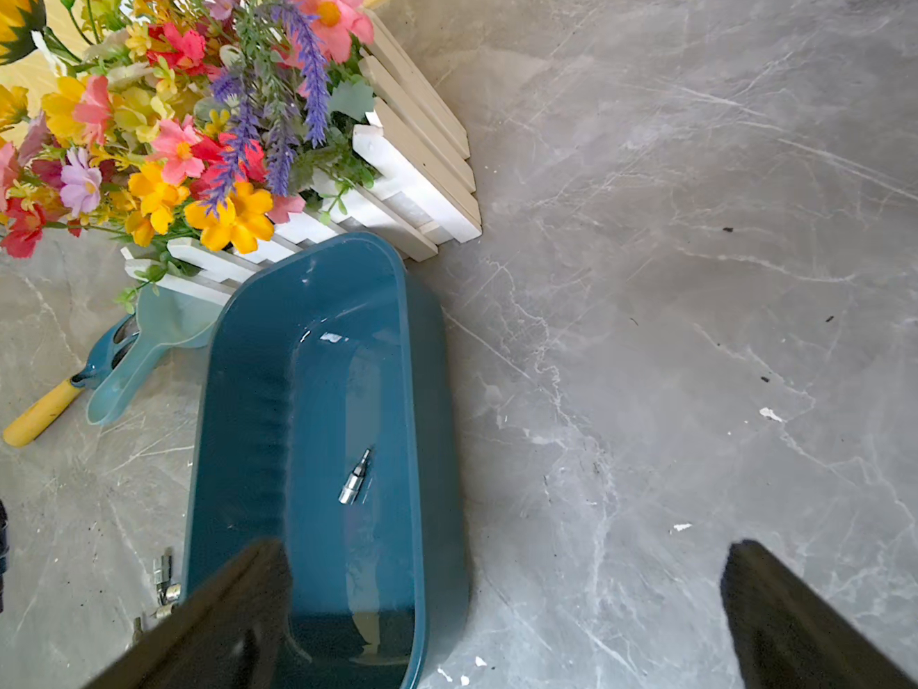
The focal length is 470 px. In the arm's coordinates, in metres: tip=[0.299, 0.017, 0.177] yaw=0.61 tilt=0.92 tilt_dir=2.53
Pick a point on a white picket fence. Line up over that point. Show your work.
White picket fence: at (420, 205)
Where the gripper would land: (640, 525)
Error right in the image: about -0.109 m
Error up in the image: about 0.172 m
Image right, in the arm's axes = (cos(yaw), sin(yaw)) = (cos(0.61), sin(0.61)) = (0.820, 0.573)
Image up, in the arm's axes = (-sin(yaw), cos(yaw)) = (-0.573, 0.820)
Move = error right * image right + error up * image up = -0.109 * (0.820, 0.573) + 0.172 * (-0.573, 0.820) = (-0.188, 0.079) m
Goal = tip + move = (0.299, 0.017) + (-0.188, 0.079) = (0.111, 0.096) m
Distance to move = sqrt((-0.188)^2 + 0.079^2) = 0.204 m
Lined up before moving (within 0.02 m)? 0.204 >= 0.02, so no
